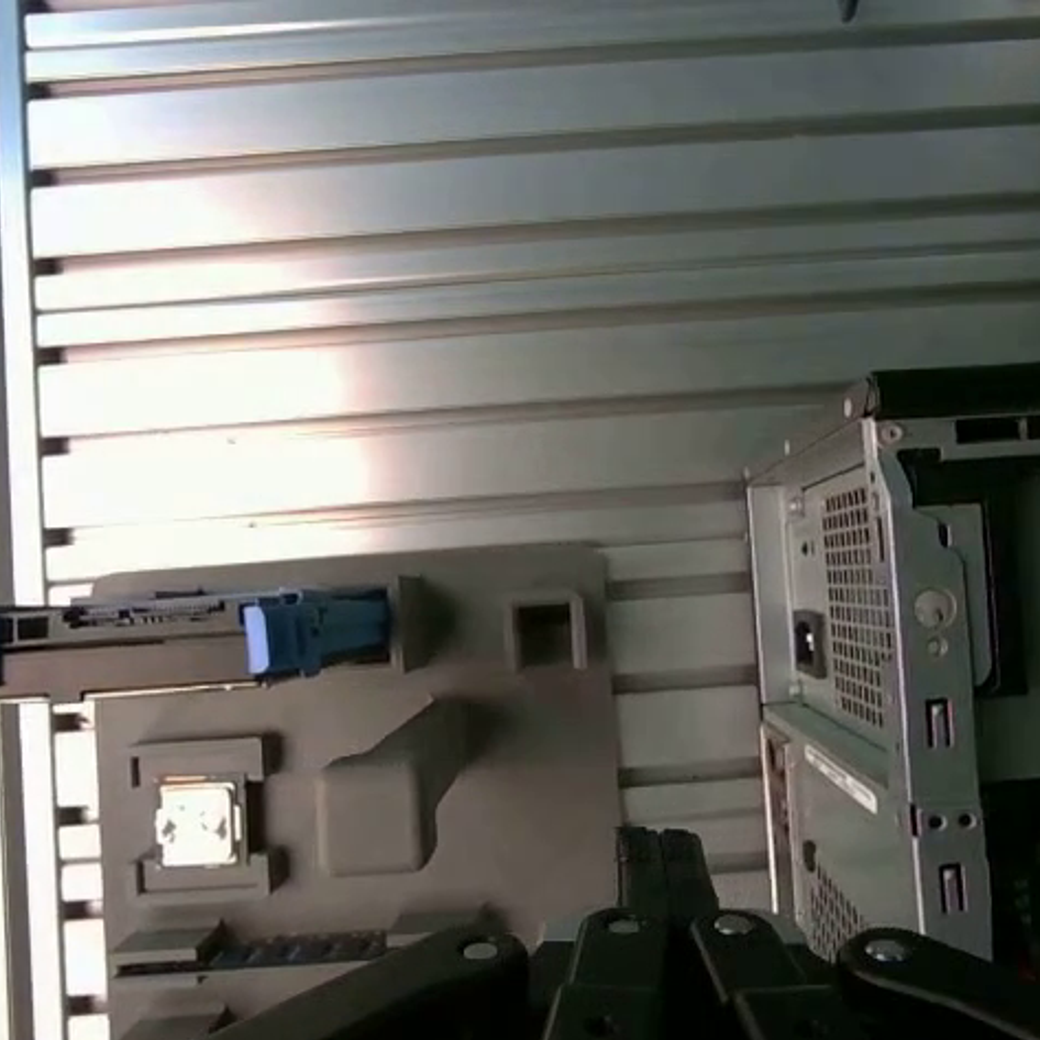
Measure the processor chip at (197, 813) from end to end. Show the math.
Real span ≈ 3.5 cm
Edges: (197, 781), (197, 867)
Span in the image = 867 − 781 = 86 px
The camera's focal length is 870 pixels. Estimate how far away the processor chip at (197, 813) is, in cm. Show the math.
Distance from the camera = focal length × real span / span in the image = 870 × 3.5 / 86 = 35.4 cm
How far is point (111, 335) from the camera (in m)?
0.38
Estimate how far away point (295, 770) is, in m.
0.36
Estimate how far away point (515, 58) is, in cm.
38.6
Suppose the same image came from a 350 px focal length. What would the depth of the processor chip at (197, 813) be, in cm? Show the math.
Distance from the camera = focal length × real span / span in the image = 350 × 3.5 / 86 = 14.2 cm
